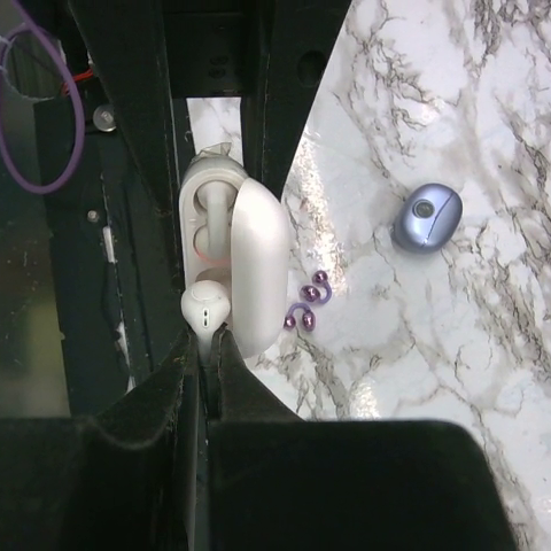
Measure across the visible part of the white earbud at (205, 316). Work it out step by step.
Actual size ~ 1.4 cm
Edges: (188, 324), (230, 305)
Apparent size = sqrt((230 - 188)**2 + (324 - 305)**2) = 46 px
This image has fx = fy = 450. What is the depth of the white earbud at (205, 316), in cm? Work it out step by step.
Depth = focal length * actual size / apparent size = 450 * 1.4 / 46 = 13.7 cm
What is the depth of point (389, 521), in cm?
2.9
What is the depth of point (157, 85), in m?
0.120
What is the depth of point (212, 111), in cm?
44.6
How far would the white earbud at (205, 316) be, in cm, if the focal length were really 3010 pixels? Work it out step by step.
Depth = focal length * actual size / apparent size = 3010 * 1.4 / 46 = 91.6 cm
